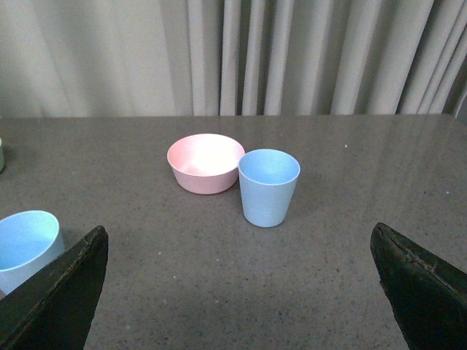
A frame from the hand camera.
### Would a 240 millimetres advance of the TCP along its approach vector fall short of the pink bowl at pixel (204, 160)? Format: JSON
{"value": true}

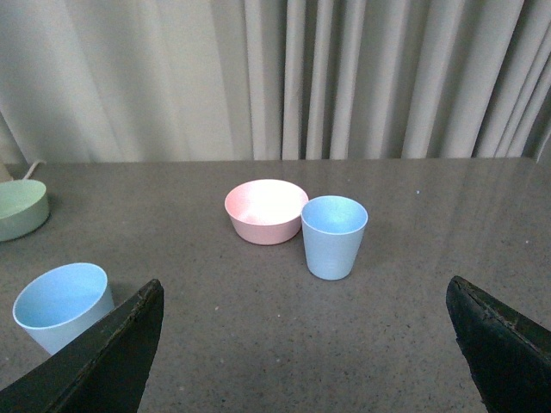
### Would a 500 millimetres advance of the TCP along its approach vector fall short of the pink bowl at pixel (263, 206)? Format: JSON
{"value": false}

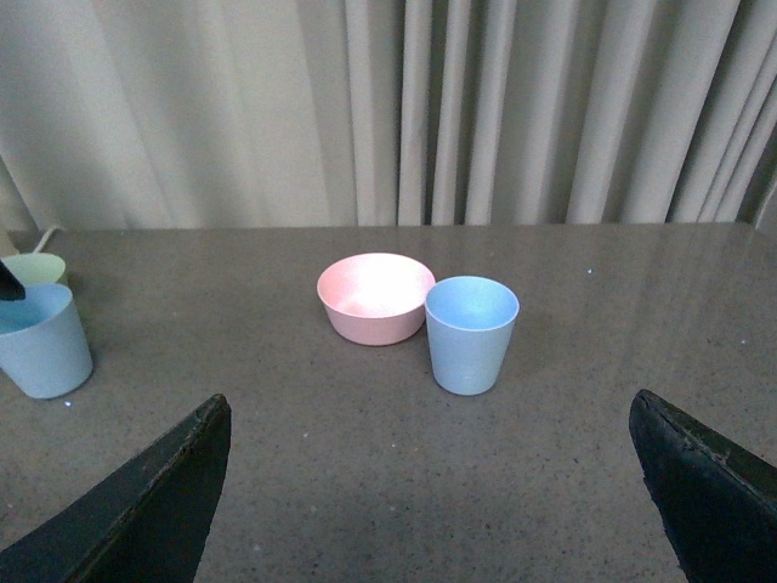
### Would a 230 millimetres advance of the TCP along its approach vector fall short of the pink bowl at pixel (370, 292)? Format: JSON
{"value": true}

